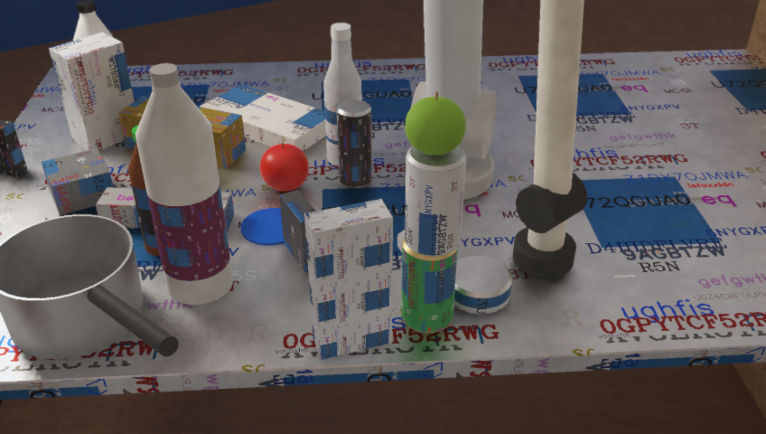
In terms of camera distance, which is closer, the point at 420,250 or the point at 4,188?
the point at 420,250

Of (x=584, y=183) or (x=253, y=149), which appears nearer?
(x=584, y=183)

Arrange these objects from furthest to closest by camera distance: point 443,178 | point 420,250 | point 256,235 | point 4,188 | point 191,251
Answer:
point 4,188
point 256,235
point 191,251
point 420,250
point 443,178

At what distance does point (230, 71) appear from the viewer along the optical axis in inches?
63.40

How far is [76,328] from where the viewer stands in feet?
3.017

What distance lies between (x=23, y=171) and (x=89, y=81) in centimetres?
18.4

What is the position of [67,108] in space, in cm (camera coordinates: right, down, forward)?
(-53.5, -18.4, 132.9)

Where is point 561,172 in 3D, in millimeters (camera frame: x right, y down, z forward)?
(226, -57, 991)

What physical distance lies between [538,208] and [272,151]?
1.413 feet

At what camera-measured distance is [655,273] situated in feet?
3.525

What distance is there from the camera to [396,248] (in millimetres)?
1121

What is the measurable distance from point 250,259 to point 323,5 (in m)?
2.881

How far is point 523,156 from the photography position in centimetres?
133.1

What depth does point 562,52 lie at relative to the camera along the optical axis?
91.0cm

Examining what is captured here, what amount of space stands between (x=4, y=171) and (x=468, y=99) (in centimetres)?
76.1

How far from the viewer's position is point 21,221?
117.4 cm

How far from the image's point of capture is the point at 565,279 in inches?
41.86
